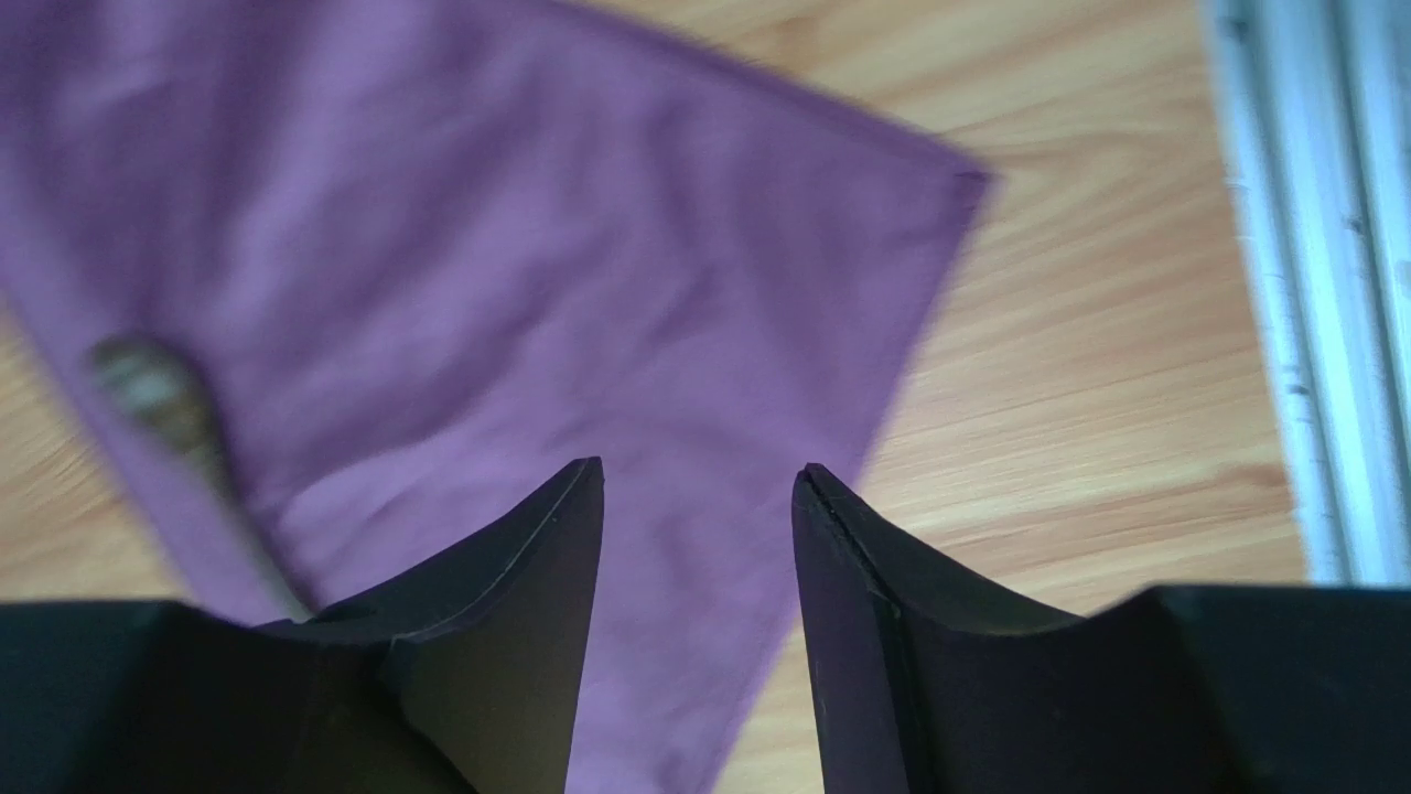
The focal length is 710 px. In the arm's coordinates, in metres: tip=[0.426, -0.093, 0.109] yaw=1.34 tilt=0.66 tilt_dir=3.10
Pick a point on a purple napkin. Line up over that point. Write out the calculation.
Purple napkin: at (512, 246)
Going straight down, the gripper lands at: (737, 380)
Error right in the image ≈ -0.076 m
Error up in the image ≈ 0.045 m
Image right, in the arm's axes = (cos(yaw), sin(yaw)) = (cos(1.34), sin(1.34)) = (0.229, 0.973)
Image up, in the arm's axes = (-sin(yaw), cos(yaw)) = (-0.973, 0.229)
Move = error right · image right + error up · image up = -0.076 · (0.229, 0.973) + 0.045 · (-0.973, 0.229) = (-0.061, -0.064) m
Target = tip + move = (0.426, -0.093) + (-0.061, -0.064) = (0.365, -0.157) m
Distance to move = √((-0.061)² + (-0.064)²) = 0.088 m
Lined up already (within 0.02 m)? 0.088 ≥ 0.02, so no
